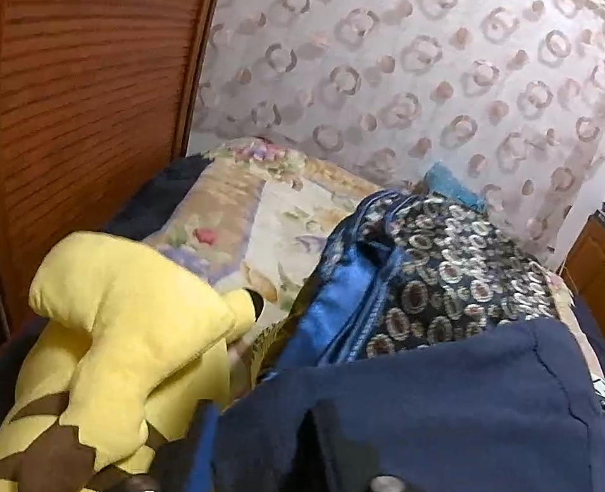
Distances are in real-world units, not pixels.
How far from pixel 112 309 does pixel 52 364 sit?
66 millimetres

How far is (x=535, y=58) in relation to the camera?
1.509 m

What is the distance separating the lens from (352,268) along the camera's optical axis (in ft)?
0.551

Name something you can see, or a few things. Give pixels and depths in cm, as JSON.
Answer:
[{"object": "yellow plush toy", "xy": [123, 334], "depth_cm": 23.9}]

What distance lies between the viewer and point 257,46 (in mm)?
1697

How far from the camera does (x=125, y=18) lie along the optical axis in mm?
554

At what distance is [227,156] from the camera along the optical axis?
108.1cm

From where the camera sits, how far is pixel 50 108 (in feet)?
1.516

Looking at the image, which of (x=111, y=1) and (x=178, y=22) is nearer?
(x=111, y=1)

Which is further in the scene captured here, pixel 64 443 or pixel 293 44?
pixel 293 44

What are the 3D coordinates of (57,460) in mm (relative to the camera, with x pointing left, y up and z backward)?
(133, -112, -159)

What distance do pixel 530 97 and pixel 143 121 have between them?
5.729 ft

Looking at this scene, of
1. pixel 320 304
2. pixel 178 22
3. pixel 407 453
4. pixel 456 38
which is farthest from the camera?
pixel 456 38

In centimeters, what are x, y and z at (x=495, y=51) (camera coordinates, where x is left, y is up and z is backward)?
(-92.2, 96.3, -154.8)

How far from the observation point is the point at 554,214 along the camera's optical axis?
1.815m

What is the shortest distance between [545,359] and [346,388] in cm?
12.9

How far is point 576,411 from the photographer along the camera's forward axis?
14.3 centimetres

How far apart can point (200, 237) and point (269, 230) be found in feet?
0.593
